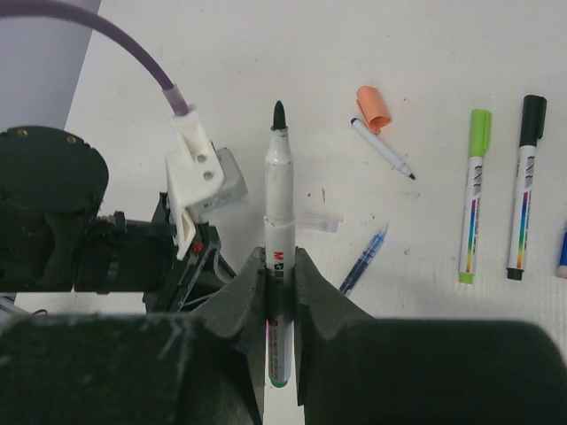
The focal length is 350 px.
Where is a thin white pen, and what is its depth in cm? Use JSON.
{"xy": [383, 149], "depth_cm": 31.5}
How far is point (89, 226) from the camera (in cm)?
20.1
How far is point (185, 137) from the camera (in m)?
0.230
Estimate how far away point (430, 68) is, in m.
0.314
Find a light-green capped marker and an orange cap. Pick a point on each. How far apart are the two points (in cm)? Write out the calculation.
Light-green capped marker: at (475, 195), depth ≈ 26.5 cm
Orange cap: at (373, 108), depth ≈ 31.4 cm
Gap in the image plane ≈ 10.6 cm
Depth gap = 31.4 - 26.5 = 4.9 cm
Total distance = sqrt(gap in the image plane^2 + depth gap^2) = sqrt(10.6^2 + 4.9^2) = 11.7 cm
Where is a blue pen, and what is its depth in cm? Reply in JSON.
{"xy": [365, 258], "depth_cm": 30.2}
